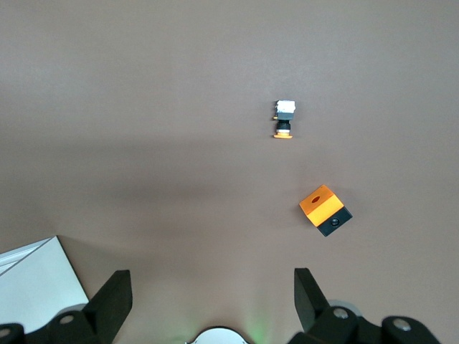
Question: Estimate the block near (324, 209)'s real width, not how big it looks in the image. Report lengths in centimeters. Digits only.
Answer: 7.0

